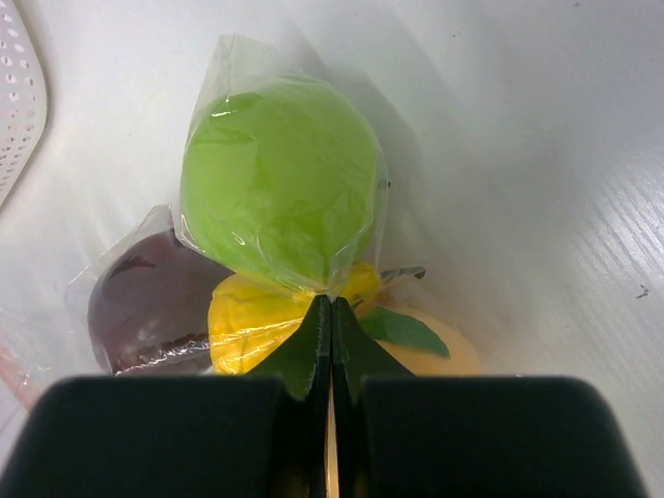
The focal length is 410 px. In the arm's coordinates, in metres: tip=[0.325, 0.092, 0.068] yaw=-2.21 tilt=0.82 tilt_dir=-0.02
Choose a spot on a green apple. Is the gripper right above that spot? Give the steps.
Green apple: at (282, 196)
Where the gripper would land: (392, 272)
Gap right in the picture ≈ -0.011 m
Gap up in the picture ≈ 0.040 m
Picture right, in the arm's axes = (cos(yaw), sin(yaw)) = (cos(-2.21), sin(-2.21)) = (-0.597, -0.803)
Picture up, in the arm's axes = (-sin(yaw), cos(yaw)) = (0.803, -0.597)
Move = gap right · picture right + gap up · picture up = -0.011 · (-0.597, -0.803) + 0.040 · (0.803, -0.597) = (0.039, -0.015) m
Target = tip + move = (0.325, 0.092) + (0.039, -0.015) = (0.364, 0.077) m
Distance to move = √(0.039² + (-0.015)²) = 0.042 m
Lined up (within 0.02 m)? 0.042 ≥ 0.02, so no
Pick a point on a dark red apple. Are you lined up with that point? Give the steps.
Dark red apple: at (150, 300)
Where the gripper would land: (392, 272)
Gap right in the picture ≈ -0.111 m
Gap up in the picture ≈ -0.018 m
Picture right, in the arm's axes = (cos(yaw), sin(yaw)) = (cos(-2.21), sin(-2.21)) = (-0.597, -0.803)
Picture up, in the arm's axes = (-sin(yaw), cos(yaw)) = (0.803, -0.597)
Move = gap right · picture right + gap up · picture up = -0.111 · (-0.597, -0.803) + (-0.018) · (0.803, -0.597) = (0.052, 0.100) m
Target = tip + move = (0.325, 0.092) + (0.052, 0.100) = (0.377, 0.192) m
Distance to move = √(0.052² + 0.100²) = 0.113 m
Lined up (within 0.02 m)? 0.113 ≥ 0.02, so no
